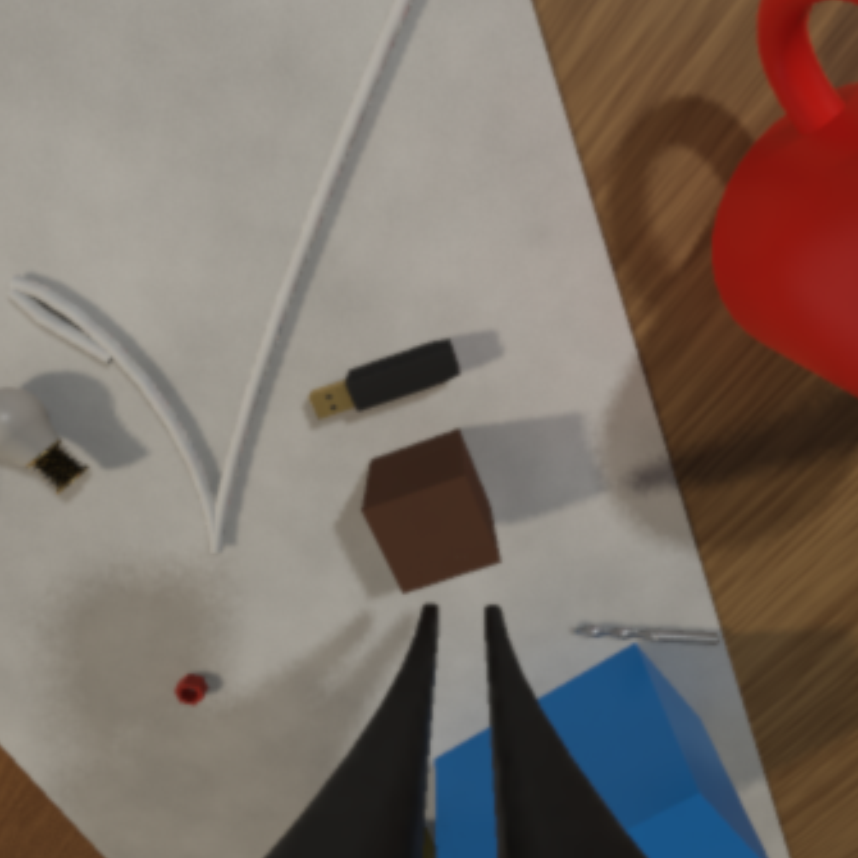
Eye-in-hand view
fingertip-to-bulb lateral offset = Left: 12.5 cm
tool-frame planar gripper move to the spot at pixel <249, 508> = Left: 7.0 cm / up: 1.3 cm
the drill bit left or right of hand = Right
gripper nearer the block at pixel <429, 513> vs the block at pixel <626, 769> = The block at pixel <429, 513>
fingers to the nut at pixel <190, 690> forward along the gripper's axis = 6.5 cm
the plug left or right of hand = Left
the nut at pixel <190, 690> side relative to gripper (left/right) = Left
